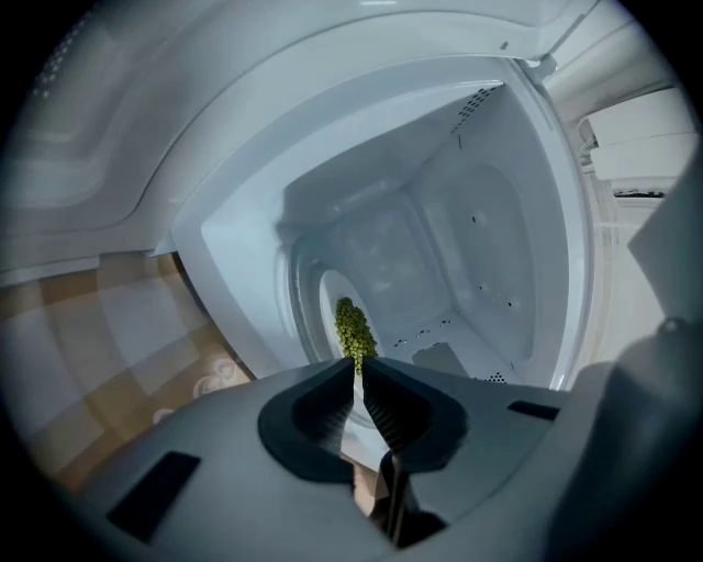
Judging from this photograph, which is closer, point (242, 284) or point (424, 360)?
point (242, 284)

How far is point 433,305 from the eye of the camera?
30.8 centimetres

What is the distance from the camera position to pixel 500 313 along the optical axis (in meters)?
0.185

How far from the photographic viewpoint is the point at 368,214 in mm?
270

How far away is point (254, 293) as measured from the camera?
8.2 centimetres

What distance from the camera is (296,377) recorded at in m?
0.076

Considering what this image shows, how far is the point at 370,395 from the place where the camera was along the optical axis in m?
0.091

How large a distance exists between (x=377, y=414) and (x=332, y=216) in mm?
249

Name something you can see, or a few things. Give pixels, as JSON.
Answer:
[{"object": "white plate", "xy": [325, 314]}]

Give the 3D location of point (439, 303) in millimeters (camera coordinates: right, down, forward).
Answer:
(171, 48, 306)

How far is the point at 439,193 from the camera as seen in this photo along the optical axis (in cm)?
19.8

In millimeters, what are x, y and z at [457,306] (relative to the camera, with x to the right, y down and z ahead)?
(197, 53, 284)

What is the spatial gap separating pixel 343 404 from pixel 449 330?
0.261 meters

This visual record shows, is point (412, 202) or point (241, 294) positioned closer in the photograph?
point (241, 294)

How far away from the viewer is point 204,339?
0.249ft

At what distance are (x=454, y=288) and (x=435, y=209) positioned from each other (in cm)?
14.6

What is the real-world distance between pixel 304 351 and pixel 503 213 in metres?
0.206

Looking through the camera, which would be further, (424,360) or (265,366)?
(424,360)
